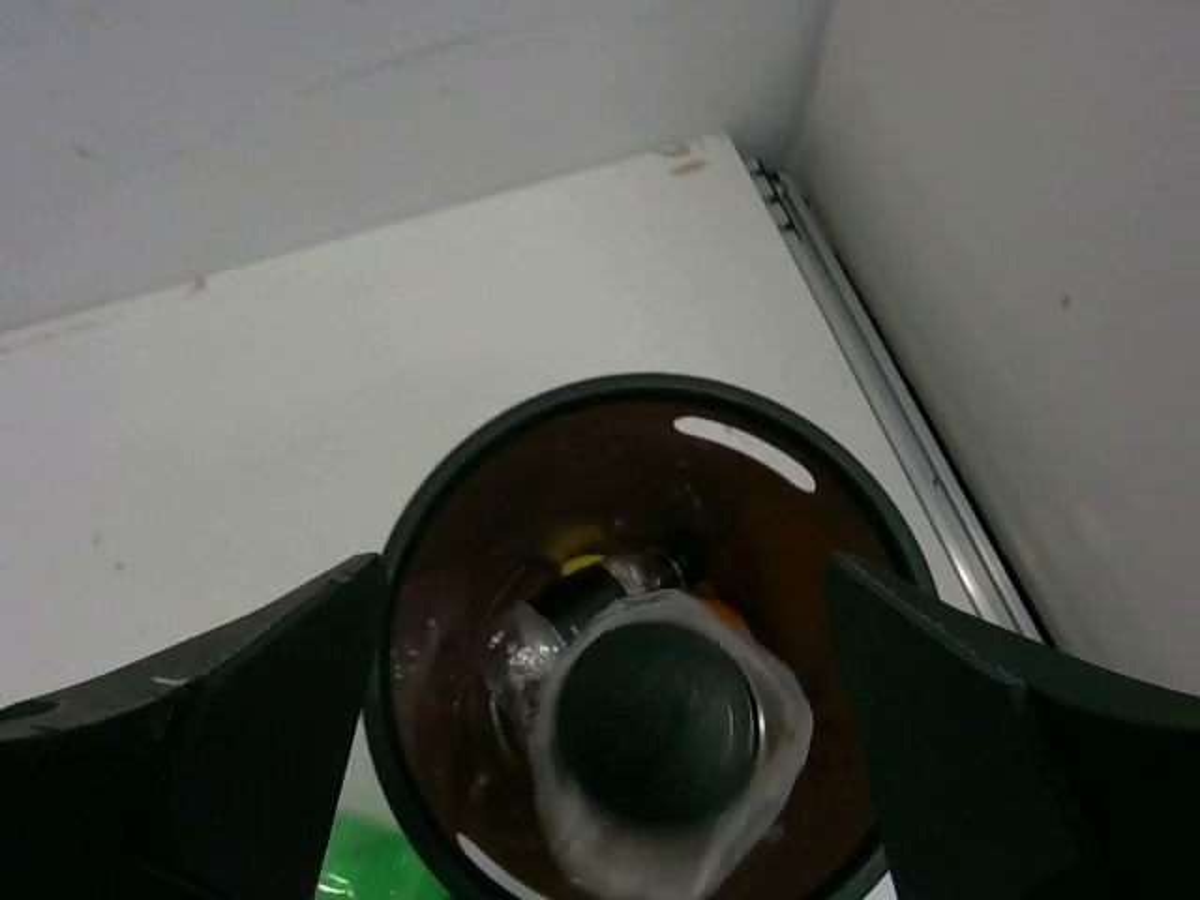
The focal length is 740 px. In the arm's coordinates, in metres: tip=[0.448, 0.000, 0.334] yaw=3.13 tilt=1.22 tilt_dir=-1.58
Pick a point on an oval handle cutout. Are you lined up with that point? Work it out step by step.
Oval handle cutout: at (694, 426)
Going straight down, the gripper lands at: (602, 689)
Error right in the image ~ 0.037 m
Error up in the image ~ 0.083 m
Image right, in the arm's axes = (cos(yaw), sin(yaw)) = (cos(3.13), sin(3.13)) = (-1.000, 0.012)
Image up, in the arm's axes = (-sin(yaw), cos(yaw)) = (-0.012, -1.000)
Move = error right * image right + error up * image up = 0.037 * (-1.000, 0.012) + 0.083 * (-0.012, -1.000) = (-0.038, -0.083) m
Goal = tip + move = (0.448, 0.000) + (-0.038, -0.083) = (0.410, -0.083) m
Length of the move = sqrt((-0.038)**2 + (-0.083)**2) = 0.091 m
Lined up (within 0.02 m)? 0.091 >= 0.02, so no
